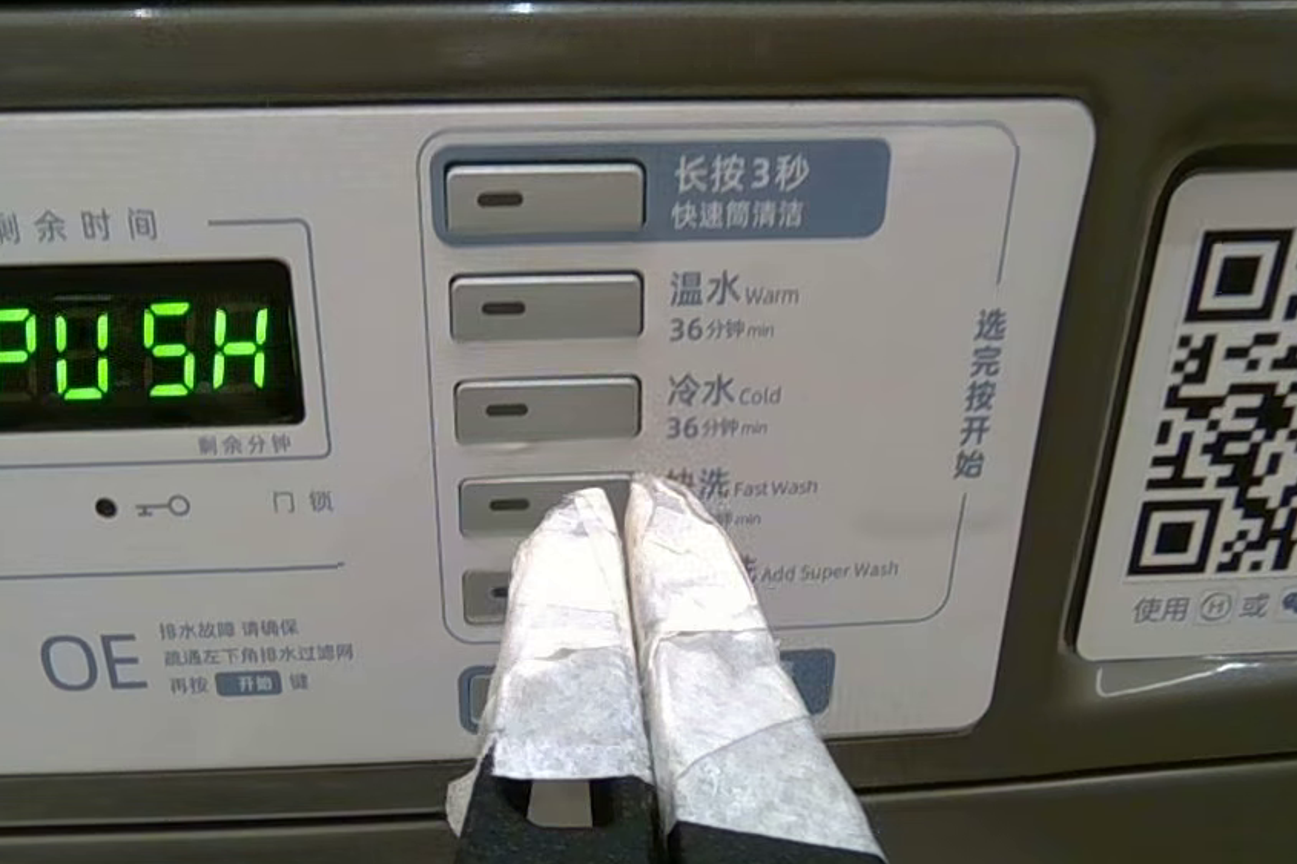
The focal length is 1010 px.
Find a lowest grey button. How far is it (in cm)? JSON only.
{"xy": [510, 307], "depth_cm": 15.6}
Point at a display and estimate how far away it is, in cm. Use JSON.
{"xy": [108, 346], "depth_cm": 15.5}
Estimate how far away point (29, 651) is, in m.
0.175
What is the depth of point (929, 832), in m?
0.208
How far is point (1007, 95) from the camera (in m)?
0.149
